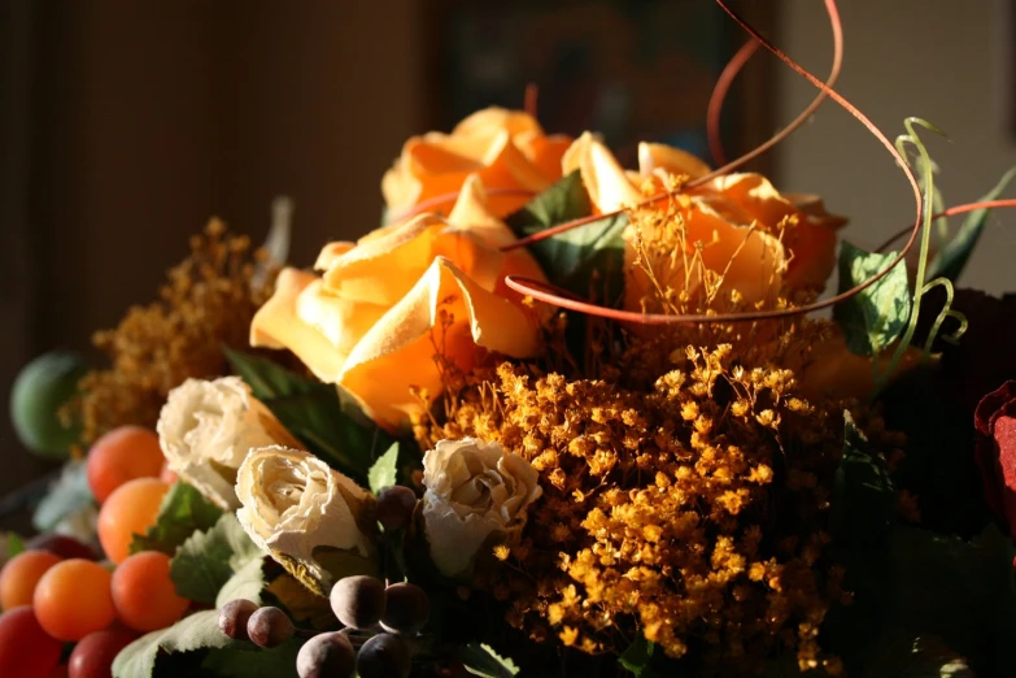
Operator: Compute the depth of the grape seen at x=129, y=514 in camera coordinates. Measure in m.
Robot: 0.406
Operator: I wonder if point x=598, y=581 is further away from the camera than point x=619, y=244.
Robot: No
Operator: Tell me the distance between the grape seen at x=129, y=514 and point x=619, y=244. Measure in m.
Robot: 0.147
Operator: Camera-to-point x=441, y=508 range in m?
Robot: 0.333
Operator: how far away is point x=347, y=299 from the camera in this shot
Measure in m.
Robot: 0.368
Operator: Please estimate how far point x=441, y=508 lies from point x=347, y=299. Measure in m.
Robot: 0.063
